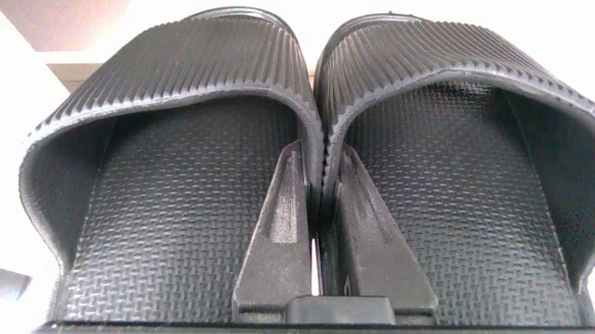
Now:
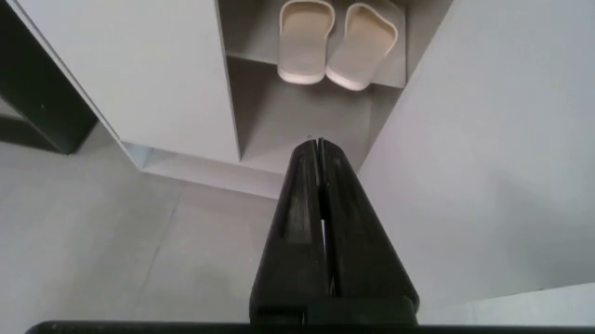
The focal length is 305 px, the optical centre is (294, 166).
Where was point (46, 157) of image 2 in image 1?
out of view
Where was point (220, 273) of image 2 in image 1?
out of view
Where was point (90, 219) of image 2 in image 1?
out of view
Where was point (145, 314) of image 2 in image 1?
out of view
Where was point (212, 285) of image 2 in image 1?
out of view
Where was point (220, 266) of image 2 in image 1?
out of view
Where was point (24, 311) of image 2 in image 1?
out of view
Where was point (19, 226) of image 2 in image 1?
out of view
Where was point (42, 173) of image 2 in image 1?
out of view
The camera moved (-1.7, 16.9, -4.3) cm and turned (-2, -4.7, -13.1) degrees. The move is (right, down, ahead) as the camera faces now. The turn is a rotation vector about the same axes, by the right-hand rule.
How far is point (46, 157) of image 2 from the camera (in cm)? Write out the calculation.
Same point in image 1: out of view, so can't triangulate
Estimated depth ≈ 83.5 cm
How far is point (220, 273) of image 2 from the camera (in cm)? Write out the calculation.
Same point in image 1: out of view, so can't triangulate
Estimated depth ≈ 74.5 cm
